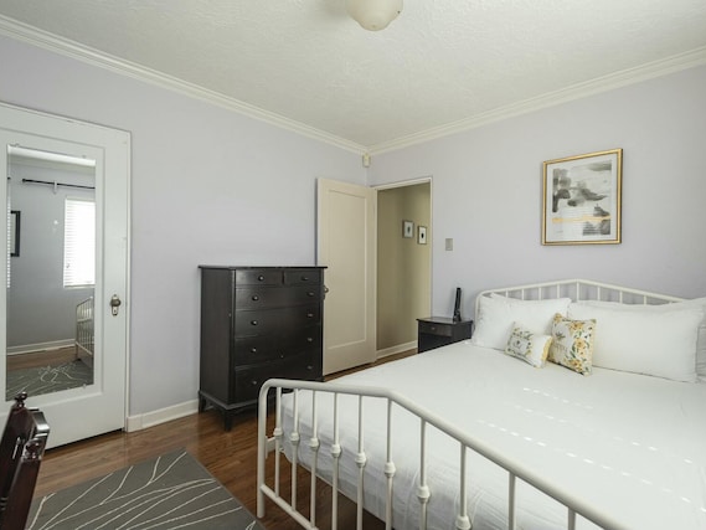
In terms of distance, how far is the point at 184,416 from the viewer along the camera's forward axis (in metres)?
2.90

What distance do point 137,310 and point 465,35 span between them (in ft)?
9.30

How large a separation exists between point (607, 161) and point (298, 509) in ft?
9.78

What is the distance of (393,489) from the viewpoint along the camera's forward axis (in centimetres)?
123

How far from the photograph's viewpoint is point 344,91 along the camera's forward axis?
9.41 feet

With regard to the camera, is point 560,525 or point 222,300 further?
point 222,300

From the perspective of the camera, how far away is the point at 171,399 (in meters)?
2.87

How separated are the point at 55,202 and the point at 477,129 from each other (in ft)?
10.7

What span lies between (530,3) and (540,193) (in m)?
1.46

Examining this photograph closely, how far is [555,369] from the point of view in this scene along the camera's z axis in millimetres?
2185

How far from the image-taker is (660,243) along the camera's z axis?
240 centimetres

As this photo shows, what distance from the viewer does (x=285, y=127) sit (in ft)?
11.6

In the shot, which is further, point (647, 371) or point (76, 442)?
point (76, 442)

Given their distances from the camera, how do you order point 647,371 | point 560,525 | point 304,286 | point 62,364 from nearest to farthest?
point 560,525
point 647,371
point 62,364
point 304,286

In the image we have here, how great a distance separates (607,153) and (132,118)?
3408 millimetres

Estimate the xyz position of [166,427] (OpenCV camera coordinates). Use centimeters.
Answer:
(-135, 118, 271)

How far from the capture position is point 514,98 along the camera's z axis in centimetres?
293

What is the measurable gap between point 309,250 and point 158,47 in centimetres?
203

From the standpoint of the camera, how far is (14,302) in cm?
227

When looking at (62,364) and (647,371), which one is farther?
(62,364)

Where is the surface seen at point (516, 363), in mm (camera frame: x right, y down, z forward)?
(1051, 627, 2316)

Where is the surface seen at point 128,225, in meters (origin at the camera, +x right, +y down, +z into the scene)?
(-1.57, -0.28, 2.63)

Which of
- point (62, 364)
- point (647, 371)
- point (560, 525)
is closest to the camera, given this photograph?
point (560, 525)
